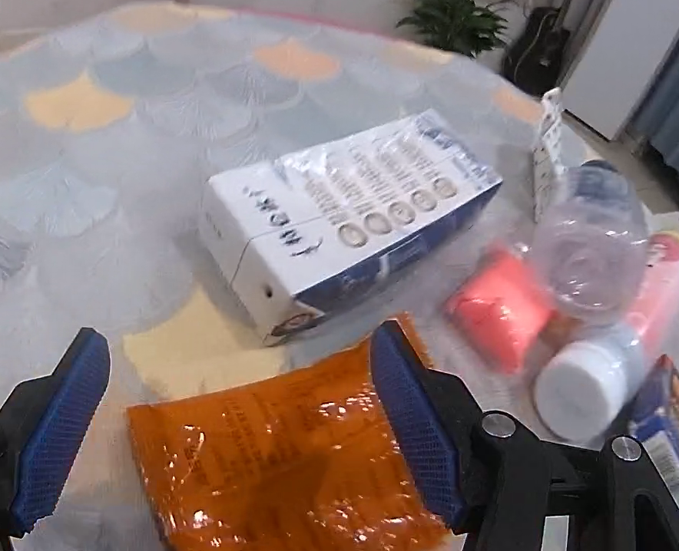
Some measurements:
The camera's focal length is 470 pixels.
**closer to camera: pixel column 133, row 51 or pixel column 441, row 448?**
pixel column 441, row 448

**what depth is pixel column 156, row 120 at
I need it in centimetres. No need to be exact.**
23

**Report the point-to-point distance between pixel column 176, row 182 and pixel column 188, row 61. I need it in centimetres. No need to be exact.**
11

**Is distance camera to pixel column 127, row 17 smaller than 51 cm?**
Yes

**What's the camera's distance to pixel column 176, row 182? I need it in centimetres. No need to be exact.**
21

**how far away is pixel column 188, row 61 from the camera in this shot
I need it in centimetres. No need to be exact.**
27

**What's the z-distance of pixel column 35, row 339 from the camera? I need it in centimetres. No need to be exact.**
15

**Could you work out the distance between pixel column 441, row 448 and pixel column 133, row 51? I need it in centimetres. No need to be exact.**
28

